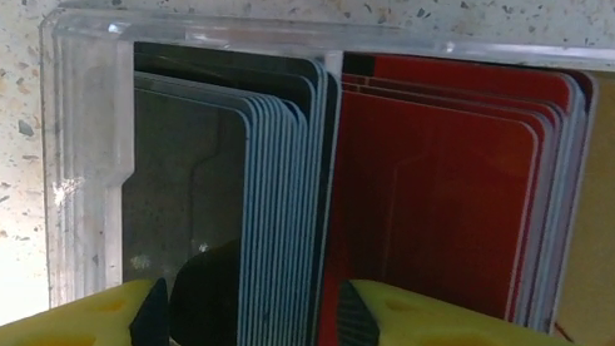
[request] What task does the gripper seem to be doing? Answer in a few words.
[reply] Handling cards in a tray
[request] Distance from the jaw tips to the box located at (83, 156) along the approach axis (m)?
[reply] 0.037 m ahead.
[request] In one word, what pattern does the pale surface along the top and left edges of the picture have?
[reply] Speckled
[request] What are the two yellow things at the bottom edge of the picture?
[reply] They are the fingers of the gripper, with dark tips.
